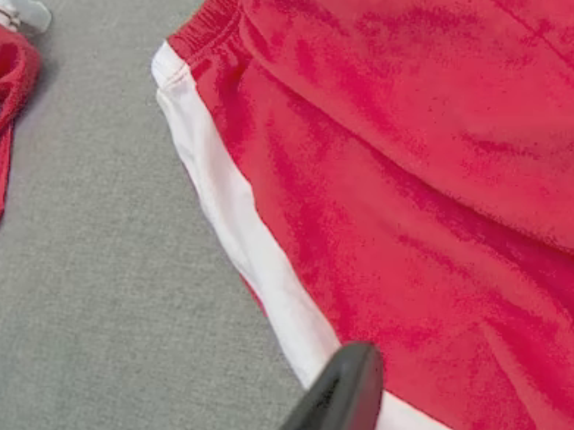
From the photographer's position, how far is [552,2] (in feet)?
0.69

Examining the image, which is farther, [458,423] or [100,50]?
[100,50]

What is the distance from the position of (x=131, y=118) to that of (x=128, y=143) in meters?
0.02

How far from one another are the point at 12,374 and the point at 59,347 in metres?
0.04

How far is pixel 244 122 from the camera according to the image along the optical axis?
31.2 cm

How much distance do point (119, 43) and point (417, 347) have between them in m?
0.31

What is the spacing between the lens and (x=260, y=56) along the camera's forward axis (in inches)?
12.16

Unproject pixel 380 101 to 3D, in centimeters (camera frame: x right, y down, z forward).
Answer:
(3.3, -3.9, 25.9)

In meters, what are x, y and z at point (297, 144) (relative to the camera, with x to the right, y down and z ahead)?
(0.005, -0.026, 0.285)

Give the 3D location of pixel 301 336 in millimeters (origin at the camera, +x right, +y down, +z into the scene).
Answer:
(5, 40, 244)

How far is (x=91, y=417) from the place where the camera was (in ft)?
1.08

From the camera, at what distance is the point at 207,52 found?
1.104ft

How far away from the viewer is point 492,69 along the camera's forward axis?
0.22 m

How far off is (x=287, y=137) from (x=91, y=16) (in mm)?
266

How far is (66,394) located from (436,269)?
199 mm

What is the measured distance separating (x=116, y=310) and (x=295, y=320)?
0.404 ft

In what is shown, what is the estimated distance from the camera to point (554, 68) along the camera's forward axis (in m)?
0.20

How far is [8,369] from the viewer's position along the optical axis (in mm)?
389

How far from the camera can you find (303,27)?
0.30m
